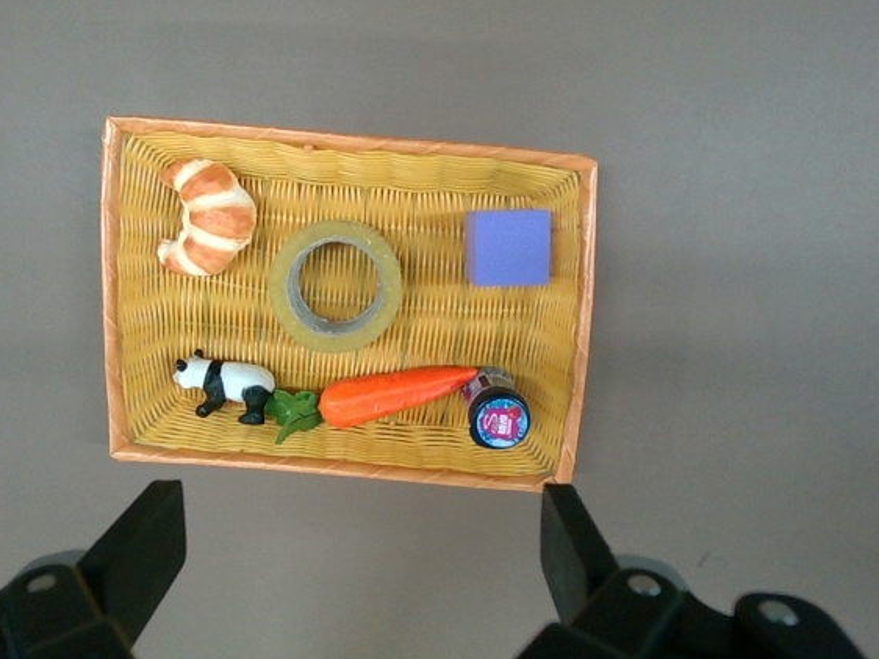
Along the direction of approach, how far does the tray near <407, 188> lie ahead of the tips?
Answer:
15.2 inches
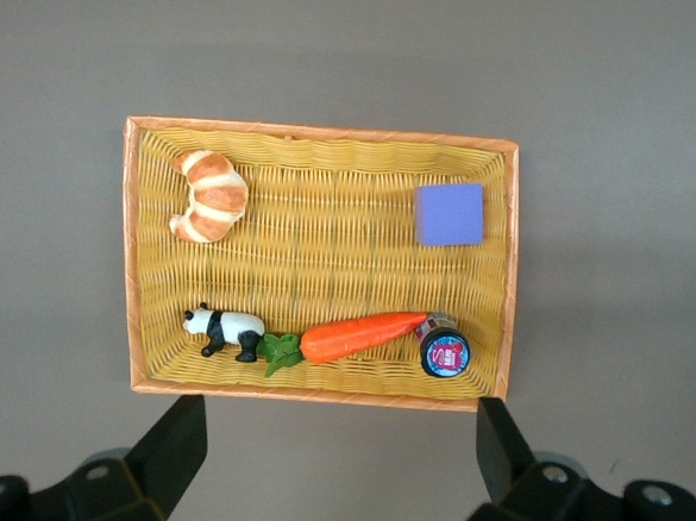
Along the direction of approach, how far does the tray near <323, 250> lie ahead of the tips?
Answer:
14.3 inches
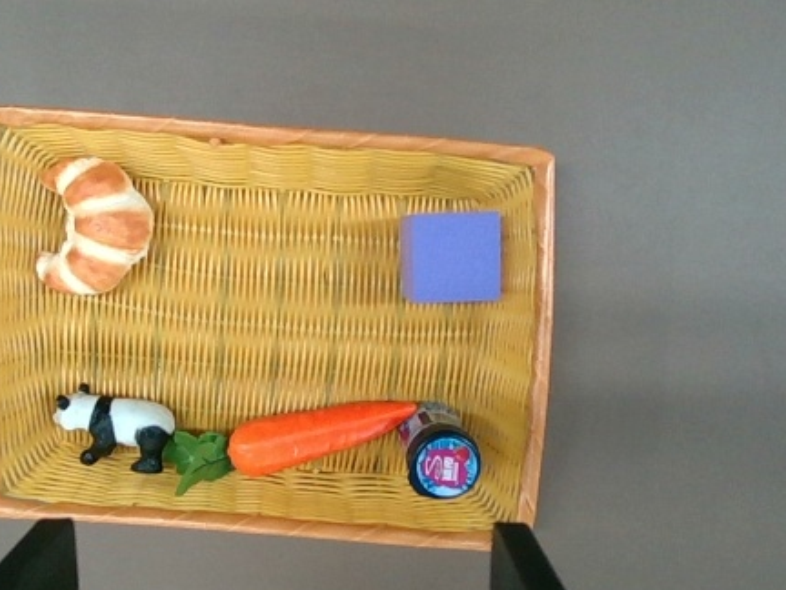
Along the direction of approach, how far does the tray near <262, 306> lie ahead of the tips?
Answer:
14.9 inches
